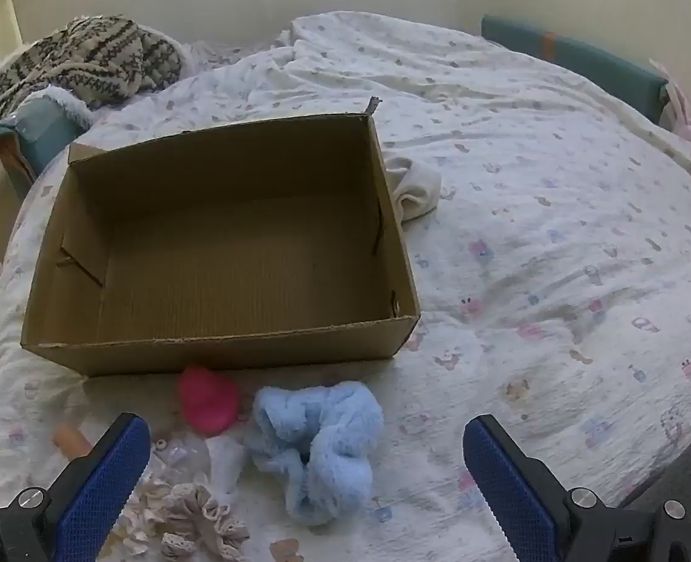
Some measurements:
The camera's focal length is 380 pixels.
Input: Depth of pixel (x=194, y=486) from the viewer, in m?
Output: Roughly 0.182 m.
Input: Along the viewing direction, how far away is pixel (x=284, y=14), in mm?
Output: Roughly 1395 mm.
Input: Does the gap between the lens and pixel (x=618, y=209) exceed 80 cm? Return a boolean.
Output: False
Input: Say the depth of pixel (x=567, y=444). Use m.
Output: Roughly 0.212 m.
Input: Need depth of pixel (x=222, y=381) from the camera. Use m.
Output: Roughly 0.257 m.
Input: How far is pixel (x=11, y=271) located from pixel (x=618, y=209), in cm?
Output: Roughly 84.3 cm.
